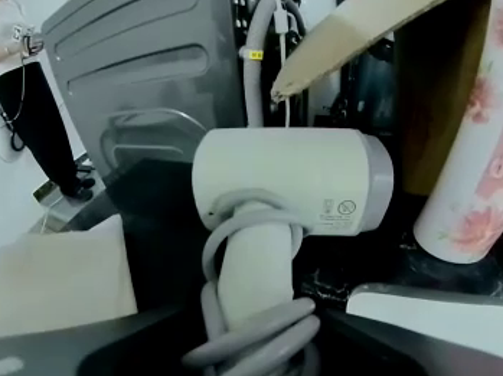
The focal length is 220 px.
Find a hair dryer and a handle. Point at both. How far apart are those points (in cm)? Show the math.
Hair dryer: at (288, 177), depth ≈ 10.9 cm
Handle: at (255, 247), depth ≈ 9.4 cm
Gap in the image plane ≈ 3.6 cm
Depth gap = 10.9 - 9.4 = 1.5 cm
Straight-line distance = sqrt(gap in the image plane^2 + depth gap^2) = sqrt(3.6^2 + 1.5^2) = 3.9 cm
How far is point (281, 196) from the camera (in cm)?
11.0
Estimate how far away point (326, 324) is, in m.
0.078
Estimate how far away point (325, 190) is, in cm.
10.8
